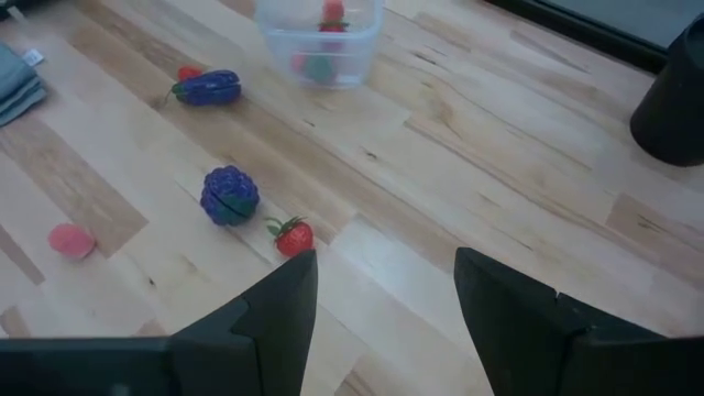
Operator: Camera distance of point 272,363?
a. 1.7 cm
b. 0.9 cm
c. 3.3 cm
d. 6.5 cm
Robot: d.
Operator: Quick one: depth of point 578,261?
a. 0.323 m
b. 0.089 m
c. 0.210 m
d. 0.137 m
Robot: a.
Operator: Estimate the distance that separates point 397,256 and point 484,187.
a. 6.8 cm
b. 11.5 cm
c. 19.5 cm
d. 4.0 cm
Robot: b.
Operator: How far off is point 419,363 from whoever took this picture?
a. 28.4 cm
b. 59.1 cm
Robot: a.
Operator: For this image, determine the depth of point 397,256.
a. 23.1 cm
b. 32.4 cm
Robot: b.
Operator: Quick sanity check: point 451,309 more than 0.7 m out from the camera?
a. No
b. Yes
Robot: a.
